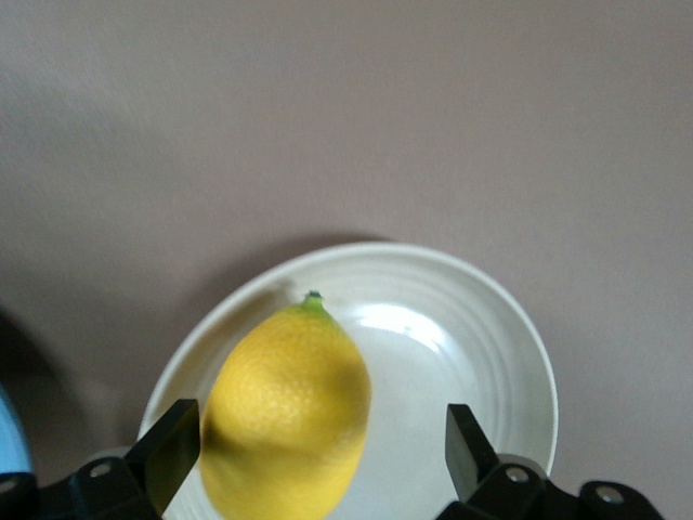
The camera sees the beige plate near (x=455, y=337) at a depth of 0.202 meters.
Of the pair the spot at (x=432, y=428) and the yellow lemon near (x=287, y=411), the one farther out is the spot at (x=432, y=428).
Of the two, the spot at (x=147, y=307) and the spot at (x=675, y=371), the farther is the spot at (x=675, y=371).
